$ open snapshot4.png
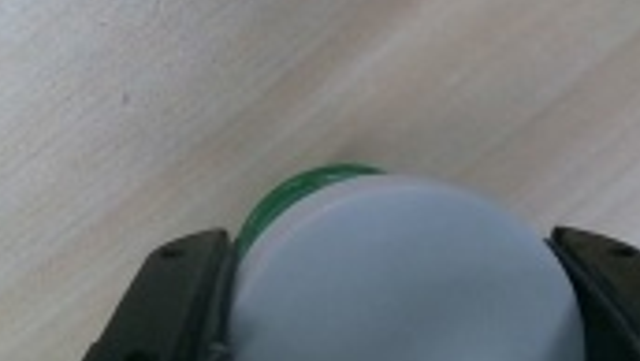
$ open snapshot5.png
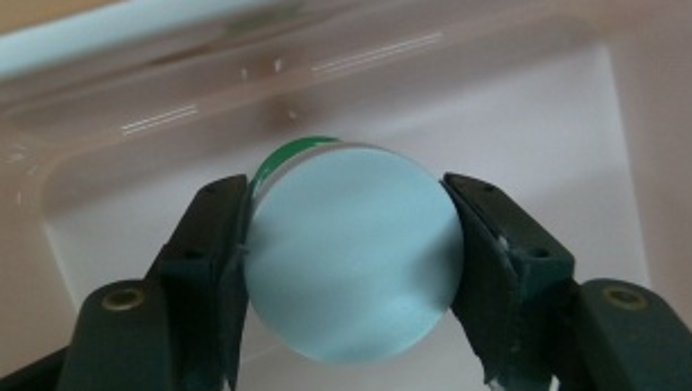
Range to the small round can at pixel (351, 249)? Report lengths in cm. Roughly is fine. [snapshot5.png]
Approximately 9 centimetres.

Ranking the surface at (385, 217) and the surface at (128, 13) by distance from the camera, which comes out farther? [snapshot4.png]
The surface at (128, 13).

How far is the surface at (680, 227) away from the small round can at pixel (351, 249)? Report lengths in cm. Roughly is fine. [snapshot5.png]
Approximately 15 centimetres.

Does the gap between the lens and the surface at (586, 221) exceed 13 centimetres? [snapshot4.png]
Yes.

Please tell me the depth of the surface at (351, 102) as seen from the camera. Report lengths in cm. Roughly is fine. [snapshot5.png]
Approximately 17 centimetres.

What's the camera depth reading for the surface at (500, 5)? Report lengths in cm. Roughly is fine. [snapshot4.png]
Approximately 17 centimetres.

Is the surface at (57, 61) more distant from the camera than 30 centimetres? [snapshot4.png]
No.

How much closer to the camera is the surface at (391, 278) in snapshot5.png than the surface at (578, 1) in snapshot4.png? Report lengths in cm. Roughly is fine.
8 centimetres.

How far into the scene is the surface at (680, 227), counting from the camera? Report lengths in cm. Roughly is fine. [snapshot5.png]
Approximately 18 centimetres.

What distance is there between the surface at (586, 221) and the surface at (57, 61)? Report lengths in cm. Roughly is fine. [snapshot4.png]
Approximately 11 centimetres.

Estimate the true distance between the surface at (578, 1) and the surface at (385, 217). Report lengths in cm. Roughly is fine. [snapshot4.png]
Approximately 10 centimetres.

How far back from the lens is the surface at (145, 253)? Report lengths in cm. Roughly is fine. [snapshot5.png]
Approximately 16 centimetres.

